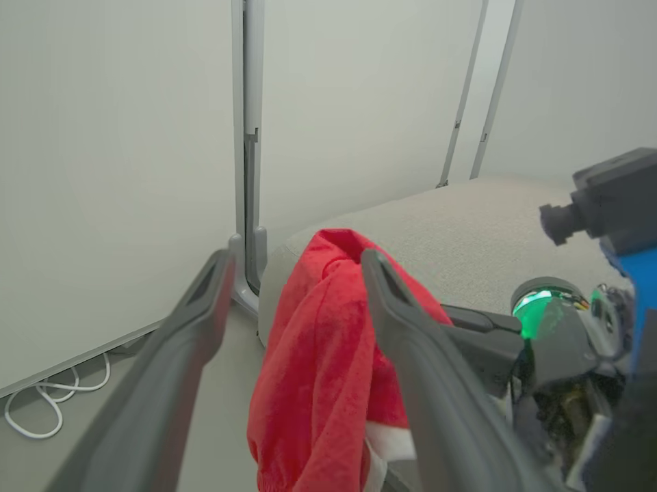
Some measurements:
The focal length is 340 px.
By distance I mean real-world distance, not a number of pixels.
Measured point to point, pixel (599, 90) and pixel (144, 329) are 1635 mm apart.
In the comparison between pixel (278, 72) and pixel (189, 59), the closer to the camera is pixel (189, 59).
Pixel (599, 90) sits 1180 mm from the camera.
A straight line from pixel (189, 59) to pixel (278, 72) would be 217 mm long.
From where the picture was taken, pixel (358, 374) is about 152 mm away.
